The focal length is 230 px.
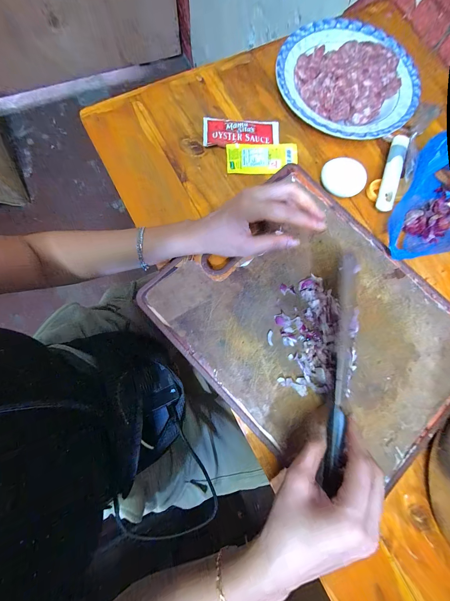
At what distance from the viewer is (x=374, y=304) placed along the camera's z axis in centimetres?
30.7

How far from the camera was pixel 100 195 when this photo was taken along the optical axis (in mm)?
1286

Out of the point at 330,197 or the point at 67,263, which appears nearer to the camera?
the point at 67,263

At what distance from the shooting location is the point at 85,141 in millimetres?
1196

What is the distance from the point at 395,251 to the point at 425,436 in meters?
0.228

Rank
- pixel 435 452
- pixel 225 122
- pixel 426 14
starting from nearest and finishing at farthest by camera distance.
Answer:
pixel 435 452 → pixel 225 122 → pixel 426 14

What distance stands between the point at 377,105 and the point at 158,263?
0.387 m

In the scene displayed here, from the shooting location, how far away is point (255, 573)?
0.190 m

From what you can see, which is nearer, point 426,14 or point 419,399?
point 419,399

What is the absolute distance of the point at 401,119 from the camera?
34.6 cm

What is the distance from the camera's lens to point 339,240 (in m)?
0.321

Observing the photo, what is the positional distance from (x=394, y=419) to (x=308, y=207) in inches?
10.62

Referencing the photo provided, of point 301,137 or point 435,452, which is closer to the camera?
point 435,452

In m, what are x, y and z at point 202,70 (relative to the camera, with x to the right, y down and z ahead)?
(-0.036, -0.368, 0.375)

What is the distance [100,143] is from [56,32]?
1.253 metres

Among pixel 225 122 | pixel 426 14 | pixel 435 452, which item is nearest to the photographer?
pixel 435 452

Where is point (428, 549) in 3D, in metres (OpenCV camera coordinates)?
(0.238, 0.291, 0.274)

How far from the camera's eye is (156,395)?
37.2cm

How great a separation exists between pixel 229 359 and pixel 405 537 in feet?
0.970

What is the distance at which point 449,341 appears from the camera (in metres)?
0.298

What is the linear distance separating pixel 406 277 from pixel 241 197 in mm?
250

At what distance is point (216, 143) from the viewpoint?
1.146ft

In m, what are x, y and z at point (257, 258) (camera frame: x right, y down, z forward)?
(0.043, -0.056, 0.311)
